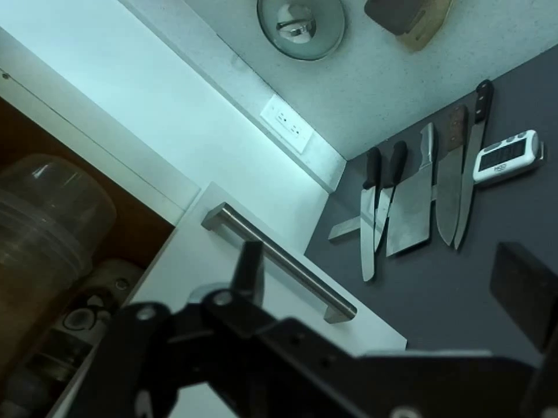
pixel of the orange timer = Not in the image
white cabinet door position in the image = <193, 255>
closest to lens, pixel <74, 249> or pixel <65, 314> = pixel <74, 249>
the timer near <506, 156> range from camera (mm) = 538
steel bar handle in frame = YES
